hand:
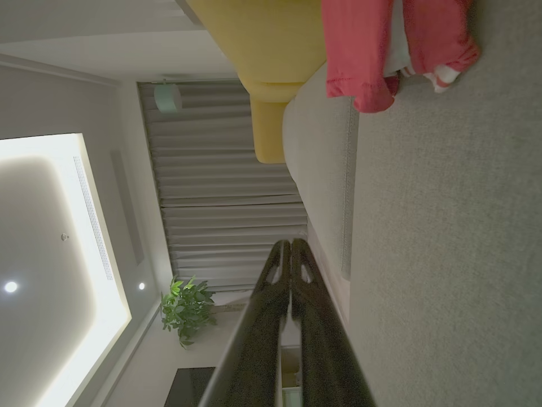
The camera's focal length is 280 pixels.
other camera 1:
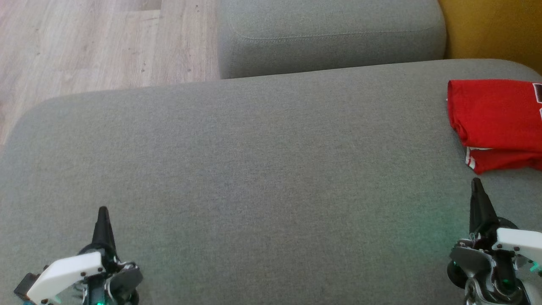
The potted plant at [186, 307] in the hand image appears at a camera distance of 3.3 metres.
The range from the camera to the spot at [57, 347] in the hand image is 2.5 metres.
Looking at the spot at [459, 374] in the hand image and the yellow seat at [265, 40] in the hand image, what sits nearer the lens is the spot at [459, 374] in the hand image.
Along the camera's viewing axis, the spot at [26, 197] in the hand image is 2.3 metres out.
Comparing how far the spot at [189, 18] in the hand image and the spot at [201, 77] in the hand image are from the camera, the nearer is the spot at [189, 18] in the hand image.
